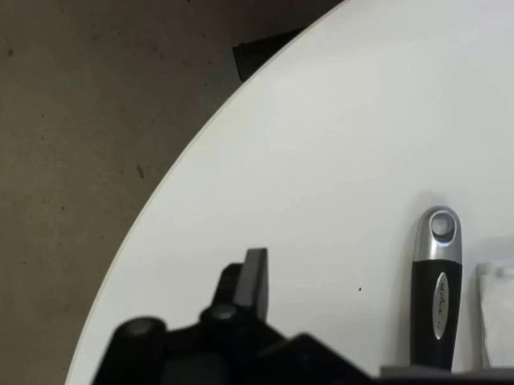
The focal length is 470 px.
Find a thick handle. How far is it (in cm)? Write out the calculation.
Position in the image: (434, 287)
Edges: (411, 312), (458, 315)
Size in the image = √((458 - 411)² + (315 - 312)²) = 47 px
True size ≈ 2.8 cm
Distance = focal length × true size / size in the image = 470 × 2.8 / 47 = 28.0 cm
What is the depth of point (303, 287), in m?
0.310
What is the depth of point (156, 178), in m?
1.112
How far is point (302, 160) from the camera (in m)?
0.306
